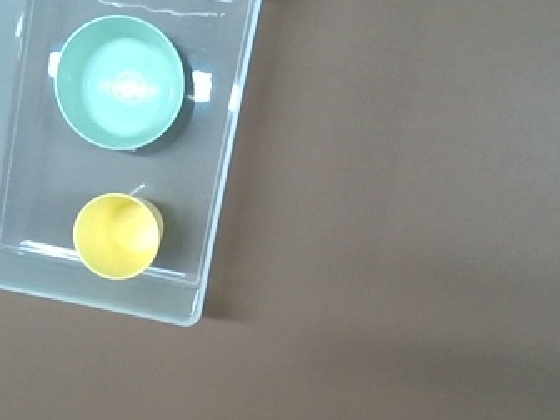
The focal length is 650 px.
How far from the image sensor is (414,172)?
2.129 feet

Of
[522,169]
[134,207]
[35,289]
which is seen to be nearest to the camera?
[35,289]

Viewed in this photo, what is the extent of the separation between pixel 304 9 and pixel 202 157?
174mm

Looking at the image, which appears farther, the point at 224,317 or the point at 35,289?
the point at 224,317

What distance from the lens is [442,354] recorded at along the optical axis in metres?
0.664

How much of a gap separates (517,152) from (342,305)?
0.755 feet

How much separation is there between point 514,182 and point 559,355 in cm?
18.7

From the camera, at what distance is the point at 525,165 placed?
0.650m

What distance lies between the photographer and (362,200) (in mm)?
651

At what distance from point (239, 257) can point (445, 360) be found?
0.784 ft

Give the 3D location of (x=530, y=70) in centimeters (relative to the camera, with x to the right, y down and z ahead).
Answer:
(24.3, -13.4, 64.2)

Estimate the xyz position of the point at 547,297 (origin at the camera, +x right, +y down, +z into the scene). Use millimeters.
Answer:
(272, 90, 661)

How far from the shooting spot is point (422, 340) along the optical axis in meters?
0.663

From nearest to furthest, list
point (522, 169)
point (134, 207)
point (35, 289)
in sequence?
point (35, 289) < point (134, 207) < point (522, 169)

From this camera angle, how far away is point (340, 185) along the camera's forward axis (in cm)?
65.0

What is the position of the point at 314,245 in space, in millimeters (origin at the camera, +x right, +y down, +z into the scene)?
(34, 37, 654)

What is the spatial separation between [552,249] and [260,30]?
1.191ft

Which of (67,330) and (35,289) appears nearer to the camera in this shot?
(35,289)

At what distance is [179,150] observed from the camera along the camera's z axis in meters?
0.646

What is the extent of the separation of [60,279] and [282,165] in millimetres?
241

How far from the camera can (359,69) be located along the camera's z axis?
0.641m

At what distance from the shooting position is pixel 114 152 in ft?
2.120
